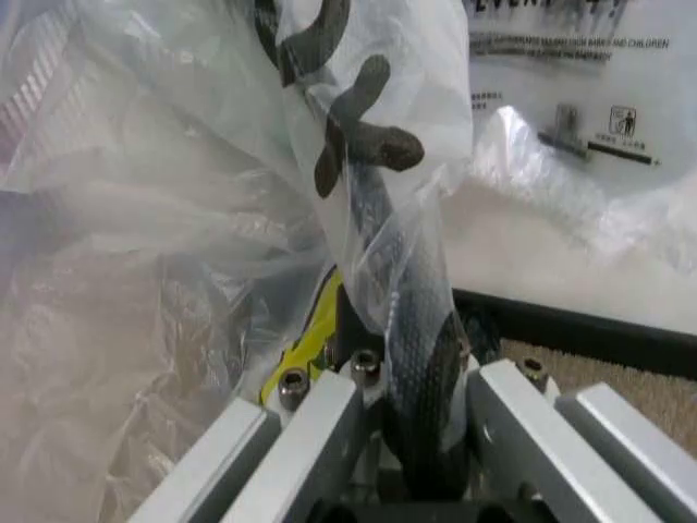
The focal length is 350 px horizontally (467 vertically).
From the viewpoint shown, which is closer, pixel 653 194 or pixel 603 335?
pixel 653 194

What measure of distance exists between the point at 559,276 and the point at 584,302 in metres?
0.039

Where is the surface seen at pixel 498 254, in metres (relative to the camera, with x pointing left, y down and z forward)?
(-0.180, -0.007, 0.416)

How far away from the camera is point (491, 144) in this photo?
320mm

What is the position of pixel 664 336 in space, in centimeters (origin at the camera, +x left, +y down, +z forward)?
(-34.9, 6.0, 38.3)

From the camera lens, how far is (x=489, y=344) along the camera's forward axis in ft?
1.469

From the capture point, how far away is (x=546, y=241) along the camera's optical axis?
383 mm

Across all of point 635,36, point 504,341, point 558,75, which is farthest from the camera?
point 504,341

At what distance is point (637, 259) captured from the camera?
1.172ft

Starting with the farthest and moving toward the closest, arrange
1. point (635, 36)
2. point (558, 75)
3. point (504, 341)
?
1. point (504, 341)
2. point (558, 75)
3. point (635, 36)

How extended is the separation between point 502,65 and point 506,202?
4.79 inches

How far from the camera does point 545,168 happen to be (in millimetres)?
291

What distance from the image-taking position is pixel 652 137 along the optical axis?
0.738ft

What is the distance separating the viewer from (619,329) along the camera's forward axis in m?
0.399

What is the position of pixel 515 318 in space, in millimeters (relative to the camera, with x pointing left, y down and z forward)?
(-216, 53, 446)

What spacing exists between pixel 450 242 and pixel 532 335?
0.140 metres

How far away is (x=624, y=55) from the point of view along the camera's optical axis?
220mm

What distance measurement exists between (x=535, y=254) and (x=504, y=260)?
3.3cm

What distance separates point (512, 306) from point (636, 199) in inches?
8.37

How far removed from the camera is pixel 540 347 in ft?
1.468

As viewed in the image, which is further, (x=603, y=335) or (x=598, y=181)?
(x=603, y=335)

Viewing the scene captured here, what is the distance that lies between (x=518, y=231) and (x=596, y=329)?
13.4 centimetres

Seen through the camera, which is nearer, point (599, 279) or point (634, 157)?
point (634, 157)
